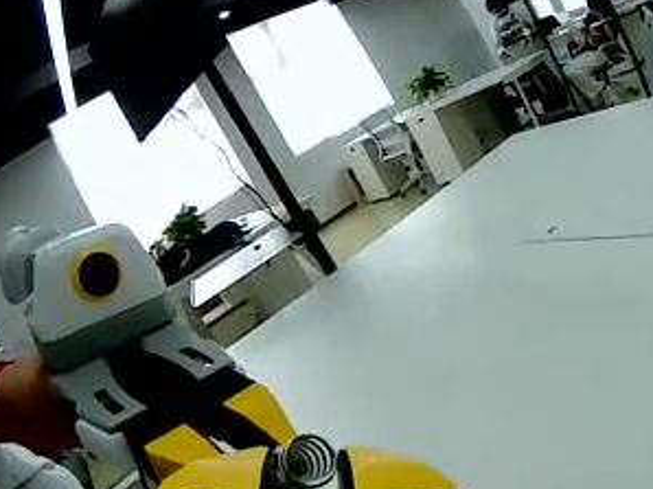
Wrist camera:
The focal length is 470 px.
### Say the depth of the spot at pixel (x=5, y=176). A rough figure will do.
397 centimetres

### From the camera's point of view, which is nearer: the spot at pixel (x=277, y=441) or the spot at pixel (x=371, y=470)?
the spot at pixel (x=371, y=470)

### Need to know the nearer one: the spot at pixel (x=340, y=397) or the spot at pixel (x=408, y=251).
the spot at pixel (x=340, y=397)

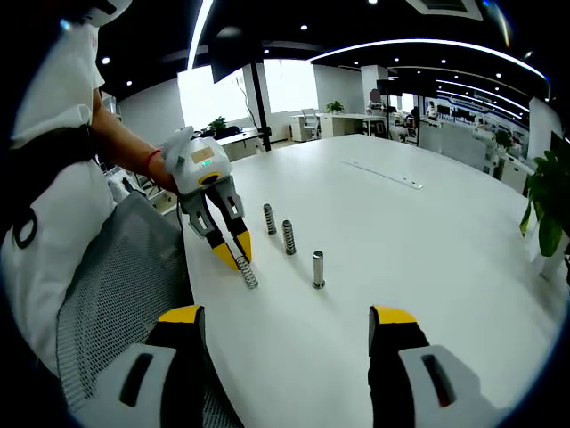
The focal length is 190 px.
### Say the depth of the spot at pixel (x=315, y=85). A rough figure will do.
457 centimetres

### From the camera's point of view, which is nearer: the spot at pixel (x=239, y=202) or the spot at pixel (x=272, y=324)?
the spot at pixel (x=272, y=324)

### Need to know the nearer one: the spot at pixel (x=255, y=237) or the spot at pixel (x=359, y=291).
the spot at pixel (x=359, y=291)

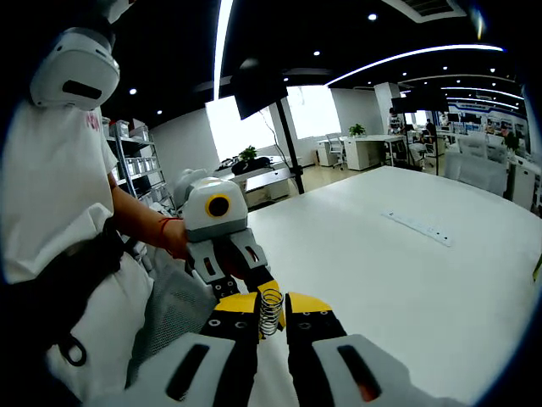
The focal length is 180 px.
### Say the depth of the spot at pixel (x=400, y=114). A rough figure will do.
297 centimetres

### From the camera's point of view, which is nearer: the spot at pixel (x=398, y=208) or the spot at pixel (x=141, y=197)?
the spot at pixel (x=398, y=208)

### Need to know the nearer one: the spot at pixel (x=373, y=103) or the spot at pixel (x=361, y=284).
the spot at pixel (x=361, y=284)

